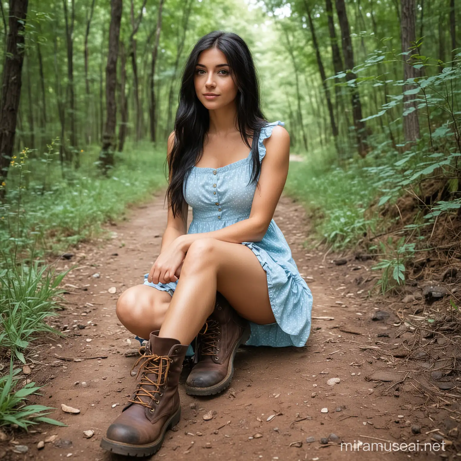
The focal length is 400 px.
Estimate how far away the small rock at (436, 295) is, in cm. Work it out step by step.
Edges: (422, 294), (446, 294)
Real size ≈ 15.7 cm
Size in the image = 446 − 422 = 24 px
Depth = focal length × real size ÷ size in the image = 400 × 15.7 ÷ 24 = 261.7 cm
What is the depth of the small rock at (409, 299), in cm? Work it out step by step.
Edges: (401, 301), (415, 298)
Real size ≈ 9.6 cm
Size in the image = √((415 − 401)² + (301 − 298)²) = 14 px
Depth = focal length × real size ÷ size in the image = 400 × 9.6 ÷ 14 = 274.3 cm
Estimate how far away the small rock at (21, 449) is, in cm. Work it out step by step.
Edges: (12, 449), (28, 449)
Real size ≈ 6.0 cm
Size in the image = 28 − 12 = 16 px
Depth = focal length × real size ÷ size in the image = 400 × 6.0 ÷ 16 = 150.0 cm
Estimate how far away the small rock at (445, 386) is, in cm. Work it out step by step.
Edges: (438, 386), (455, 386)
Real size ≈ 7.8 cm
Size in the image = 455 − 438 = 17 px
Depth = focal length × real size ÷ size in the image = 400 × 7.8 ÷ 17 = 183.5 cm
